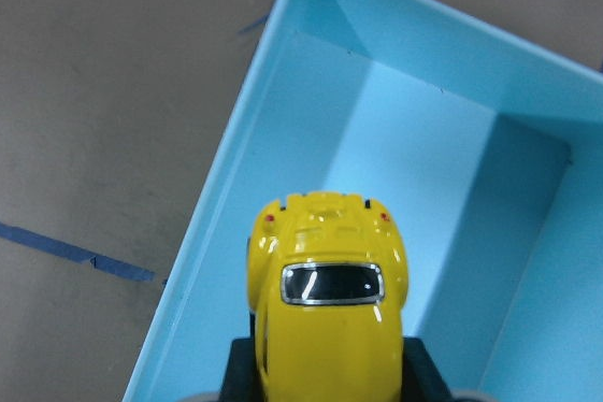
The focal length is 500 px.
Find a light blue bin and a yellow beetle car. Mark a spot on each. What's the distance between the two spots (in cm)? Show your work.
Light blue bin: pixel (381, 95), depth ≈ 33.5 cm
Yellow beetle car: pixel (328, 278), depth ≈ 13.6 cm
Offset in the image plane ≈ 9.9 cm
Depth offset = 33.5 - 13.6 = 19.9 cm
Straight-line distance = sqrt(offset in the image plane^2 + depth offset^2) = sqrt(9.9^2 + 19.9^2) = 22.2 cm
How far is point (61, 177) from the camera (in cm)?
32.4
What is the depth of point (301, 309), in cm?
13.3
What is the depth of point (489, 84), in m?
0.302
